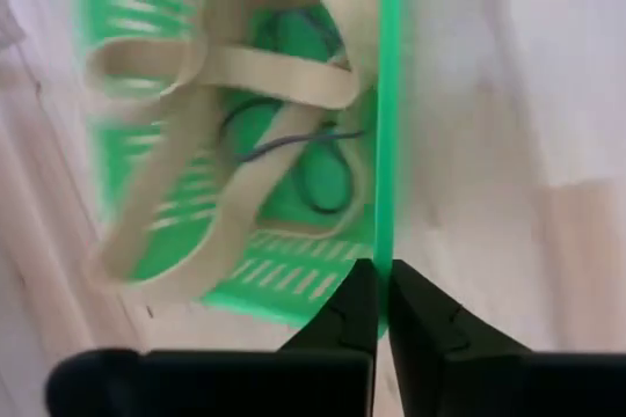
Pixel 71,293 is 0 inches above the floor.
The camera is 7 inches above the floor.
